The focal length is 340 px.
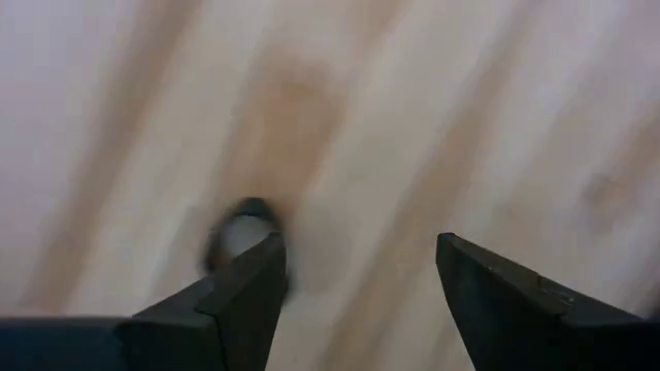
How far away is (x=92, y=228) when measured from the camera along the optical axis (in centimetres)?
13.2

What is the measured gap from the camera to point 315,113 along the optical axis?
137 mm

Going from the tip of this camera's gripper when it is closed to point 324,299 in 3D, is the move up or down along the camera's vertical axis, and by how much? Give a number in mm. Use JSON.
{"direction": "down", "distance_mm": 35}

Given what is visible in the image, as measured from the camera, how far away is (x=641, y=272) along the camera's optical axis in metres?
0.20

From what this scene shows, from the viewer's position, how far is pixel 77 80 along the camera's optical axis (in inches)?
4.61

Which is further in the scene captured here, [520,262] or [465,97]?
[520,262]

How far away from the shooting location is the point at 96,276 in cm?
13.8

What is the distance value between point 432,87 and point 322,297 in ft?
0.36

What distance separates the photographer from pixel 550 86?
0.504 ft

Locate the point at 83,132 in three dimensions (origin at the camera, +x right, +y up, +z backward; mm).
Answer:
(-92, 21, -122)

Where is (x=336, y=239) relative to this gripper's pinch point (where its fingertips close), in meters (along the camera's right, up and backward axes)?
(-0.008, -0.005, -0.045)

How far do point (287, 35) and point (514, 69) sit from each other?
10.1 cm

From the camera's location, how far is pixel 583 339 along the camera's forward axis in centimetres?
5.2

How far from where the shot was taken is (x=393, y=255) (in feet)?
0.53

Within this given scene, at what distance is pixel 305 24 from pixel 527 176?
127 millimetres

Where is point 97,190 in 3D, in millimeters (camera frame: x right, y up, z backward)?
(-91, -1, -128)

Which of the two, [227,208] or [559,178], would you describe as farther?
[559,178]

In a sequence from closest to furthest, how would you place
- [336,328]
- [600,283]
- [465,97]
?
[465,97] < [336,328] < [600,283]

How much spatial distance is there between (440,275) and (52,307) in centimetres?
15.6

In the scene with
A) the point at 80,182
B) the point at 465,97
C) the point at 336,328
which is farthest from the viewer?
the point at 336,328

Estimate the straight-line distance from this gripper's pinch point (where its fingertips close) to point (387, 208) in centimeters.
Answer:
4.9

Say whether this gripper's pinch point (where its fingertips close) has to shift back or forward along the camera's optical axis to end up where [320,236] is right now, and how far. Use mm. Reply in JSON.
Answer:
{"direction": "forward", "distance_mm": 43}

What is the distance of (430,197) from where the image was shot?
15.8 cm

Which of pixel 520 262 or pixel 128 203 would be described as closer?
pixel 128 203

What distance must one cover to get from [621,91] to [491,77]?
0.239ft

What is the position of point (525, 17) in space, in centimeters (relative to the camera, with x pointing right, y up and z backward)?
(8.3, 7.4, -14.2)

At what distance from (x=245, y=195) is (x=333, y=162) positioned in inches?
1.56
